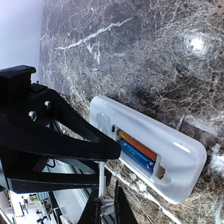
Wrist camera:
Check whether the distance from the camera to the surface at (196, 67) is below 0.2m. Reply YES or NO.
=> YES
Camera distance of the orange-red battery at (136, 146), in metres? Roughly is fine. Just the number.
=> 0.12
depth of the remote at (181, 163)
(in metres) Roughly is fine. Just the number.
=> 0.08
